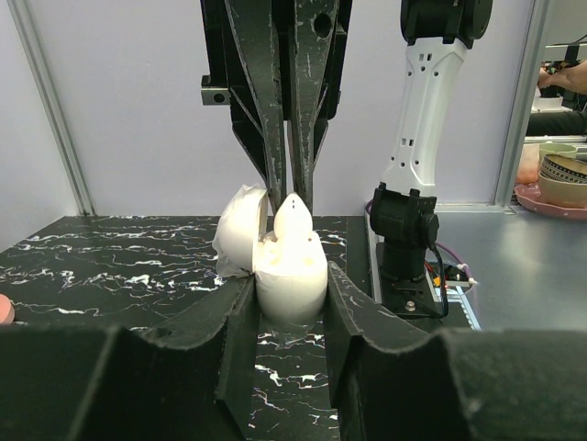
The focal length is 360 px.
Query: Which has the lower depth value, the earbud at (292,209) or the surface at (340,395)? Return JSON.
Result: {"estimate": "surface at (340,395)"}
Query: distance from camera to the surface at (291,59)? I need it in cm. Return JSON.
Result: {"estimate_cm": 15.2}
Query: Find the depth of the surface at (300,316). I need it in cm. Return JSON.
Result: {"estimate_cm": 11.2}
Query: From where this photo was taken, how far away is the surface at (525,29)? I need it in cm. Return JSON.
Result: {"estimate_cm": 67.0}
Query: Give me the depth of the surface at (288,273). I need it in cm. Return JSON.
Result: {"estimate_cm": 10.9}
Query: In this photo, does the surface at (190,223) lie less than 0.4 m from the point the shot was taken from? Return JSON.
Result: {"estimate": false}
